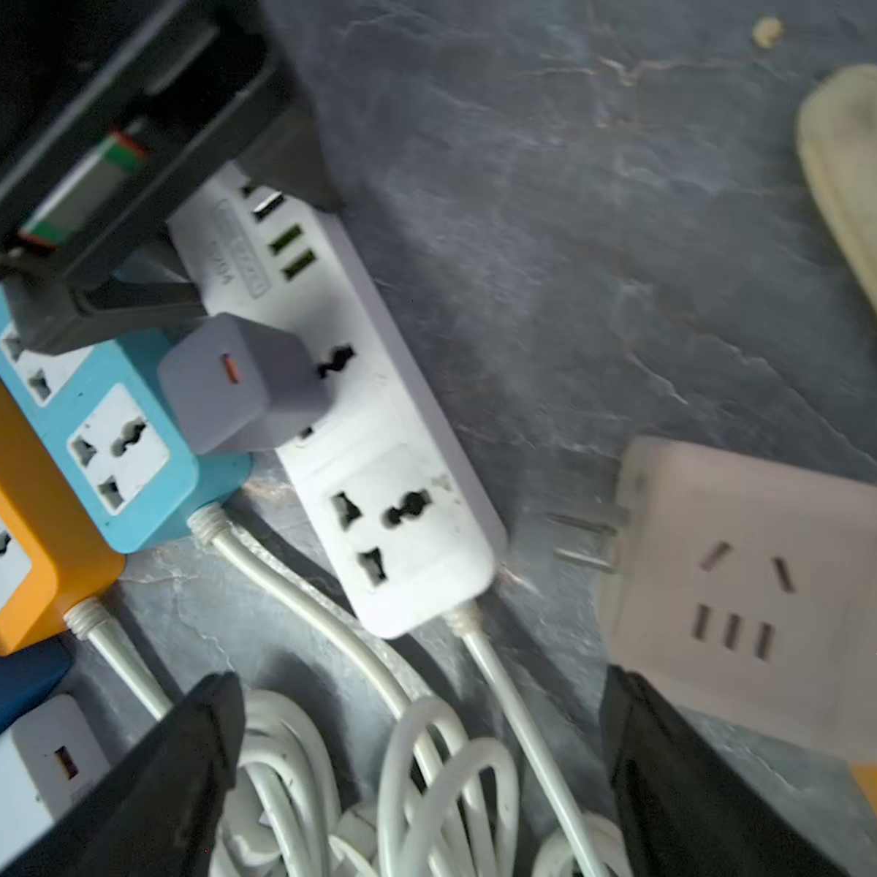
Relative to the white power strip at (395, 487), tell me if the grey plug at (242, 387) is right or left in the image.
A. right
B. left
B

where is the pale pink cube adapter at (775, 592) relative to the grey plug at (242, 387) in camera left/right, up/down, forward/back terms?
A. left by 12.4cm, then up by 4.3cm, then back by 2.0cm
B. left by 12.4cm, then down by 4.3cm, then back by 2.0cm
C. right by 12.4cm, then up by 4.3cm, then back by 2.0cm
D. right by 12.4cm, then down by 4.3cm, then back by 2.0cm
D

